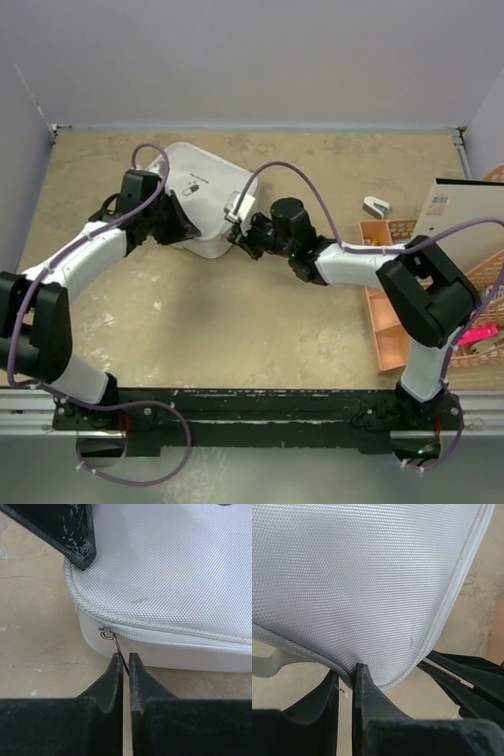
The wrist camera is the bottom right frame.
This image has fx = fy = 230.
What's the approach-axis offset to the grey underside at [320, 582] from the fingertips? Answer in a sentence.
In the gripper's forward direction, the gap from the tips to the grey underside at [320, 582] measures 0.015 m.
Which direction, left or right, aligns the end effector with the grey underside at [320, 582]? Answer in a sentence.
In the photo, the grey underside at [320, 582] is found to the left of the gripper.
